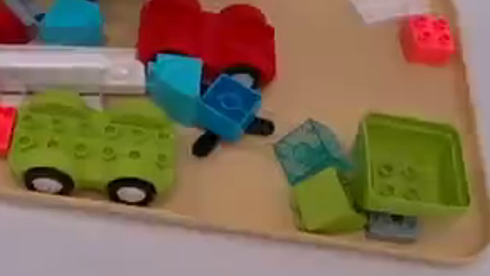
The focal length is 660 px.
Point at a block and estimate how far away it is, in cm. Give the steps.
Pixel: (320, 204)
Endpoints: (309, 177), (337, 233)
Apparent size = √((337 - 309)² + (233 - 177)²) = 63 px
True size ≈ 3.8 cm
Distance = focal length · true size / apparent size = 660 · 3.8 / 63 = 39.8 cm
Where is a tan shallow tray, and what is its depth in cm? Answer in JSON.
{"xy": [344, 69], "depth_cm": 48.8}
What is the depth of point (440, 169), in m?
0.411
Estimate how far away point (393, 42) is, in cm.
51.3
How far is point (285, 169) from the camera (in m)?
0.428
